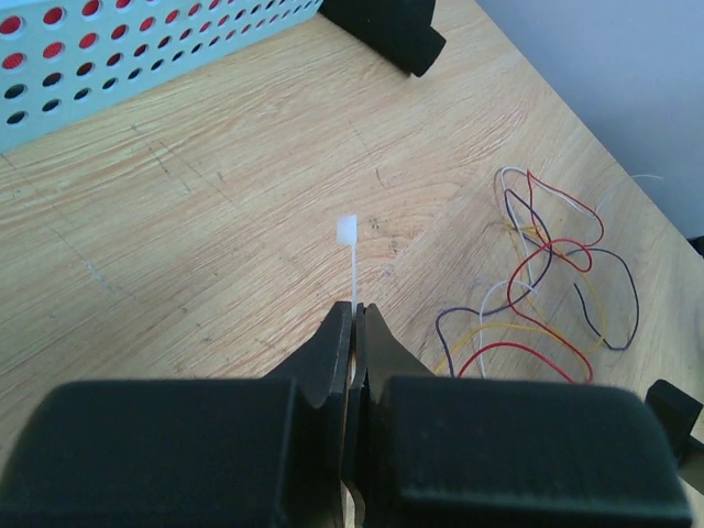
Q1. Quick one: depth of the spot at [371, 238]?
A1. approx. 0.280 m

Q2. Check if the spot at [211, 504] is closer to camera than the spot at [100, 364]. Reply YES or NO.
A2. YES

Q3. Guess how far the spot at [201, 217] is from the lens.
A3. approx. 0.223 m

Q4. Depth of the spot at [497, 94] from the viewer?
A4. approx. 0.480 m

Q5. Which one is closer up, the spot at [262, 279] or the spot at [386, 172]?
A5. the spot at [262, 279]

